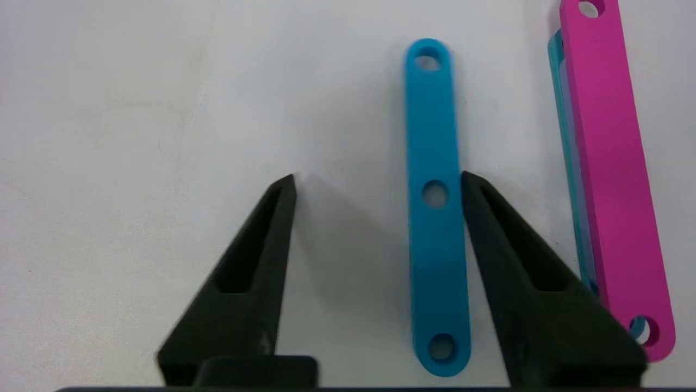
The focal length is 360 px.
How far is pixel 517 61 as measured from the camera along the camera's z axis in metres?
0.138

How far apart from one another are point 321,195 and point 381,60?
2.30 inches

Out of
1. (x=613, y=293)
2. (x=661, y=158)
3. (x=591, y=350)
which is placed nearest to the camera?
(x=591, y=350)

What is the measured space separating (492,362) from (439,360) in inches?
0.83

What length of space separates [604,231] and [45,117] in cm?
20.6

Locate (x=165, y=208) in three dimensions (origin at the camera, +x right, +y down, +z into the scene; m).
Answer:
(-0.068, 0.003, 0.129)

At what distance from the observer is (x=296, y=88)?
13.7cm

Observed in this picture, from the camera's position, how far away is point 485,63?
13.8 cm

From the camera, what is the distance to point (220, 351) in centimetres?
7.2

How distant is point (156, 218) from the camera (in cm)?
12.8

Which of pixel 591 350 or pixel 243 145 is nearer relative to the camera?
pixel 591 350

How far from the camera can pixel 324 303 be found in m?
0.123

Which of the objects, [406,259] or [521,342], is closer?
[521,342]

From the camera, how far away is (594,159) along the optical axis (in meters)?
0.118

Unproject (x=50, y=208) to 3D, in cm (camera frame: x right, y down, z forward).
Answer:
(-11.1, 0.3, 12.9)

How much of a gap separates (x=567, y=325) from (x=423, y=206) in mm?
55

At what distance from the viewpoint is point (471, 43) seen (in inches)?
5.50

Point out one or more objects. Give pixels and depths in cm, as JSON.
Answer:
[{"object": "blue strip", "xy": [436, 239], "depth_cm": 11.8}]
